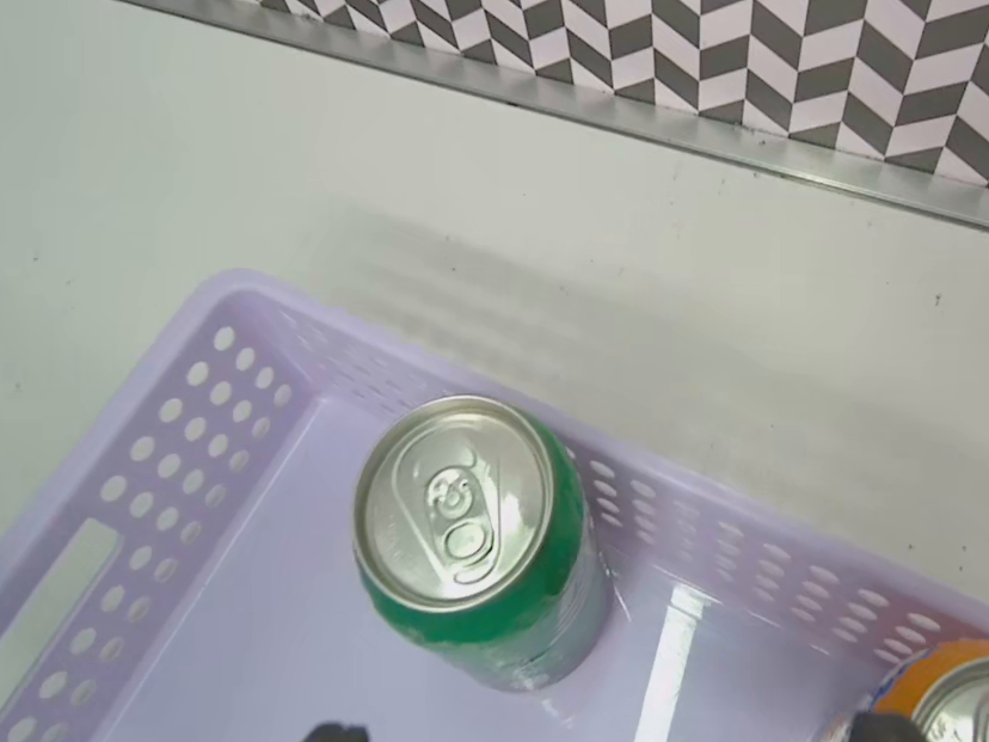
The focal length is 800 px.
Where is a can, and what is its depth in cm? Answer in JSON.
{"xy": [472, 534], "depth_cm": 20.6}
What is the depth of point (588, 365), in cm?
36.2
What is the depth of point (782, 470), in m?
0.329
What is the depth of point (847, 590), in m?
0.240
